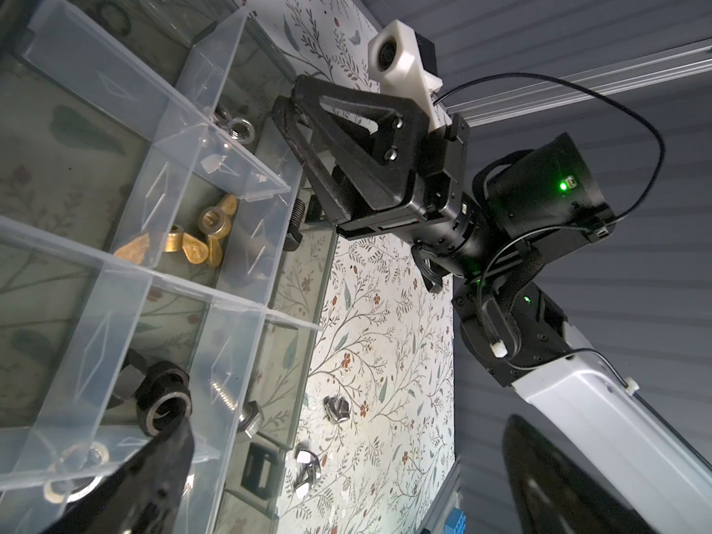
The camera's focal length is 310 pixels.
From the current fingertip position, the translucent grey-green plastic organiser box @ (8, 461) is reached by moving 12 cm left, 2 cm down and 1 cm forward.
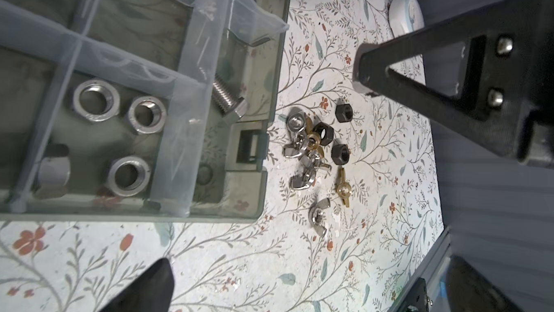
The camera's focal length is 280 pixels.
From the current fingertip position, the silver screw @ (495, 99) is reached by moving 8 cm right, 4 cm up and 5 cm forward.
